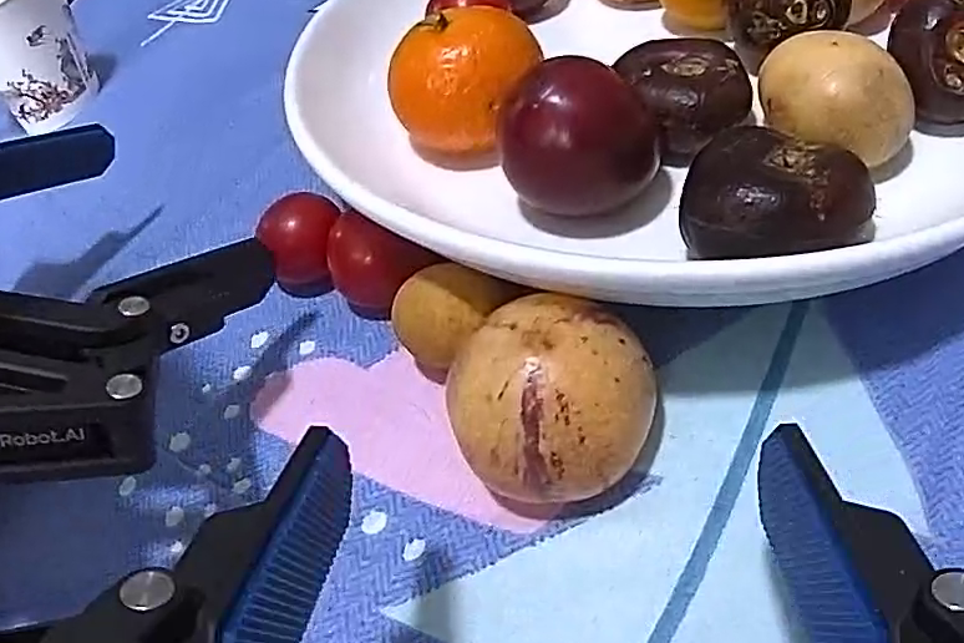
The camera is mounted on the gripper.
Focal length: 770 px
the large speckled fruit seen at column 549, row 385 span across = 4 centimetres
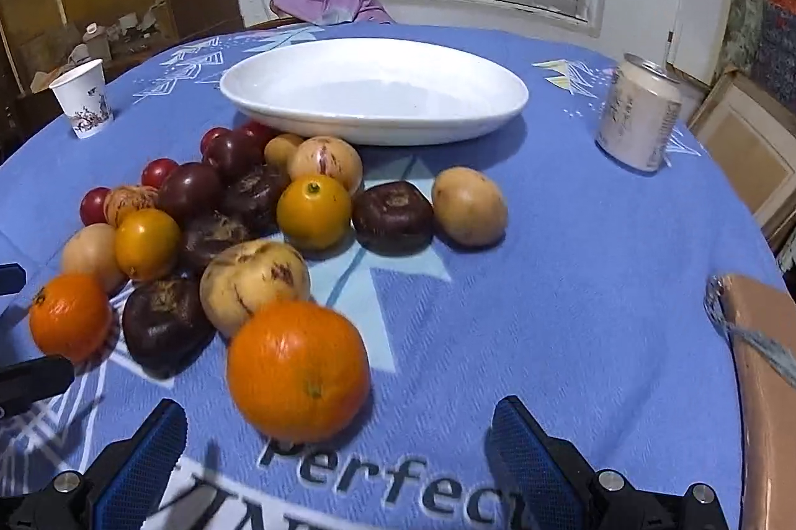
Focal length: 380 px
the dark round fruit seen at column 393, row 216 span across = 4 centimetres
